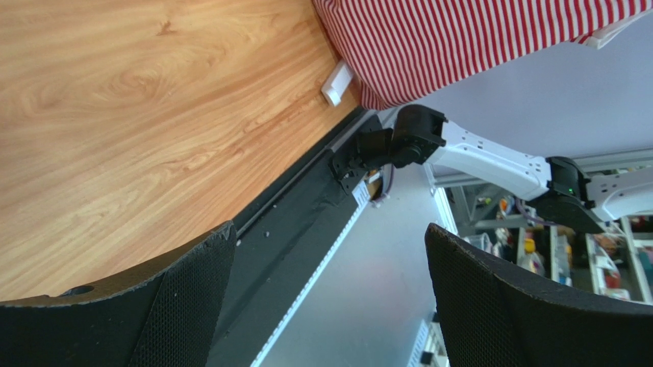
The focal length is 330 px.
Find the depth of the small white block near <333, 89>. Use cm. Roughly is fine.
53 cm
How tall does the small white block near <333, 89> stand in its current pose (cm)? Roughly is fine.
2 cm
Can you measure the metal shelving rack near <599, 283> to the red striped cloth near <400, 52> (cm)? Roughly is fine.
445 cm
